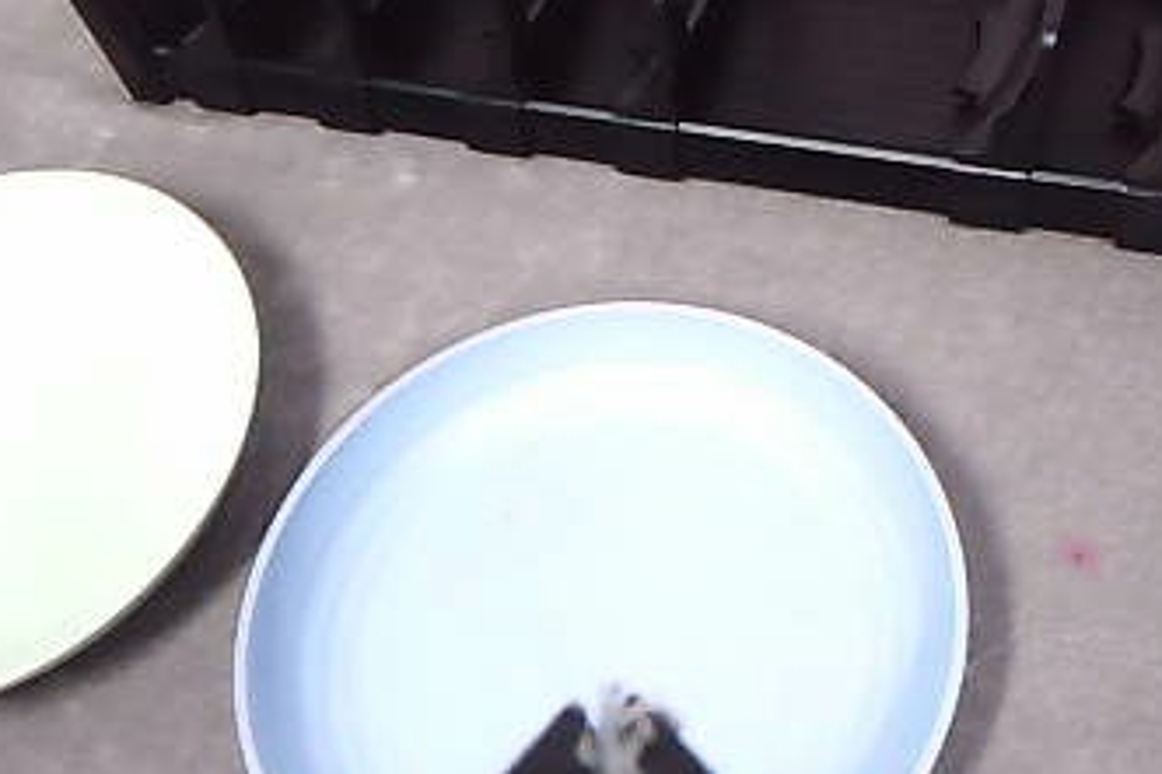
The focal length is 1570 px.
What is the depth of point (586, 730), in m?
0.124
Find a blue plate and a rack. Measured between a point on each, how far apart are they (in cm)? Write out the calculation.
Blue plate: at (621, 495), depth ≈ 46.9 cm
Rack: at (1051, 71), depth ≈ 50.4 cm
Gap across the image ≈ 19.2 cm
Depth gap = 50.4 - 46.9 = 3.5 cm
Total distance = sqrt(gap across the image^2 + depth gap^2) = sqrt(19.2^2 + 3.5^2) = 19.5 cm
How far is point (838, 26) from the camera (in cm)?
53.8
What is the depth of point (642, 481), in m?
0.470
